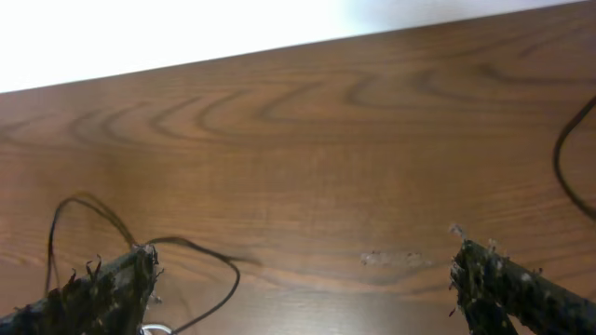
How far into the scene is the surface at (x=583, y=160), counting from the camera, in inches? about 12.9 in
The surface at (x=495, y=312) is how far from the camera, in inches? about 3.2 in
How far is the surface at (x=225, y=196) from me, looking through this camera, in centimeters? about 45.0 cm
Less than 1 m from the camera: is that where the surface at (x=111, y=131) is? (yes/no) yes
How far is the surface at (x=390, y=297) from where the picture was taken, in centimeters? about 35.9 cm
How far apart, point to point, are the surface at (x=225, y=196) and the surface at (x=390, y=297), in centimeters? about 26.0 cm
